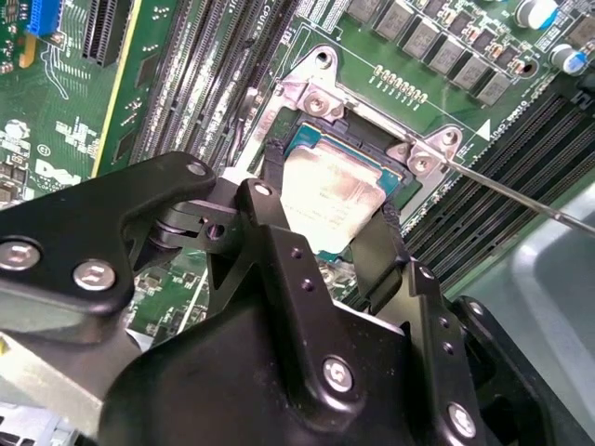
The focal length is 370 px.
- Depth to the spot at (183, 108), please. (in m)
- The depth is 0.136m.
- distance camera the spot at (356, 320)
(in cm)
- Close to 8.7cm.
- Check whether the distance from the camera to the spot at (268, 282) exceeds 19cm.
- nope
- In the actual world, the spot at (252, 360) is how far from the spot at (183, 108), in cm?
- Somewhere around 10.3cm.
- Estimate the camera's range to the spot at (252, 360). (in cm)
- Its depth is about 6.4cm.
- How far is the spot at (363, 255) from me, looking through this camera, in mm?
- The camera is 147mm from the spot at (363, 255).
